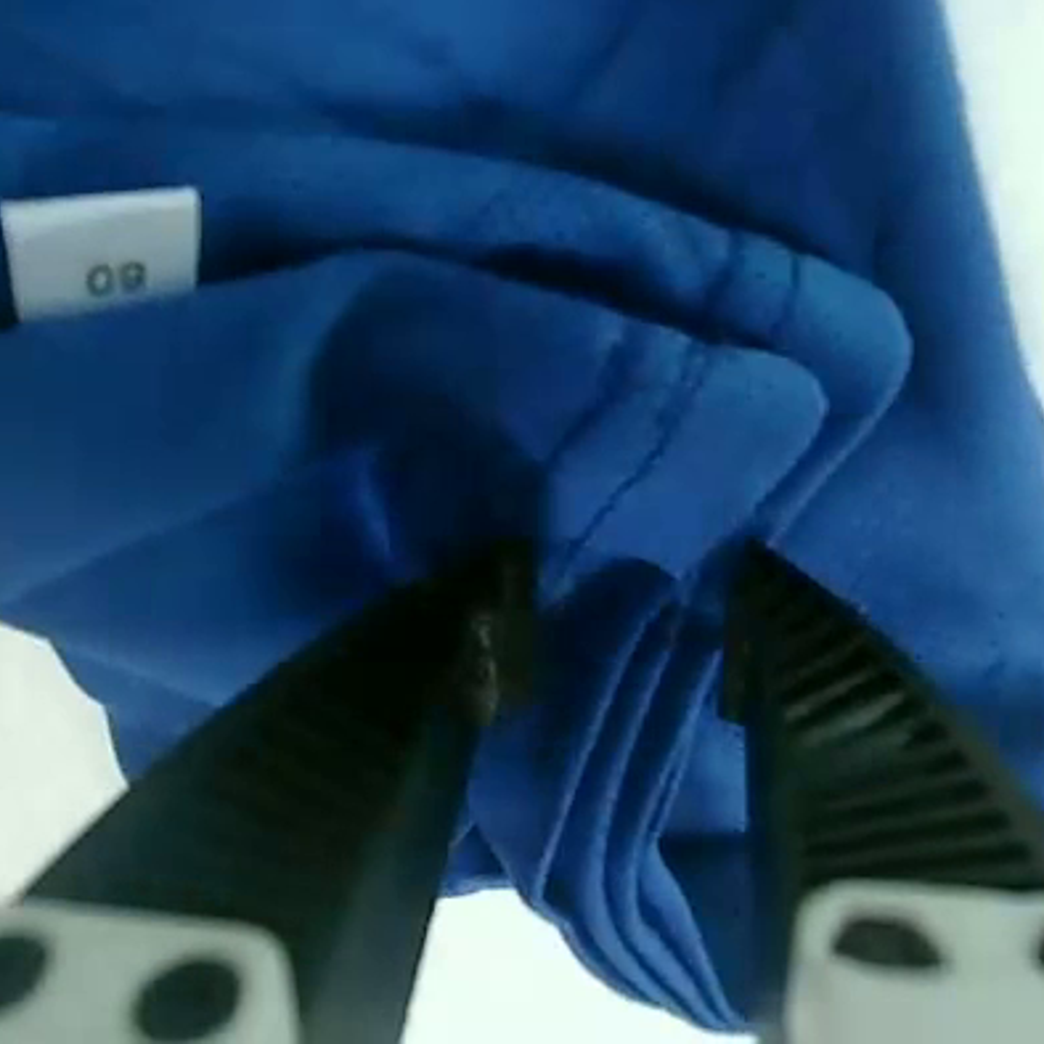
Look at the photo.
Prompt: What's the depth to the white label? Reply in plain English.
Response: Looks like 127 millimetres.

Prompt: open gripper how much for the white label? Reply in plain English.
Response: Around 12 millimetres across.

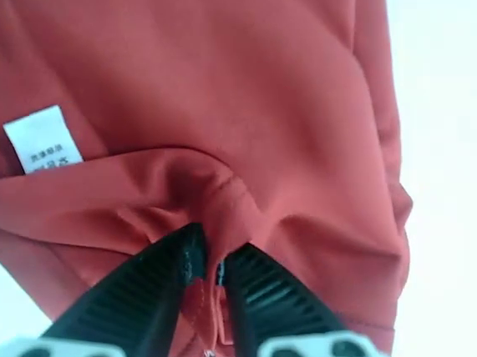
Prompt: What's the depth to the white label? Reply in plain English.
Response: Looks like 127 millimetres.

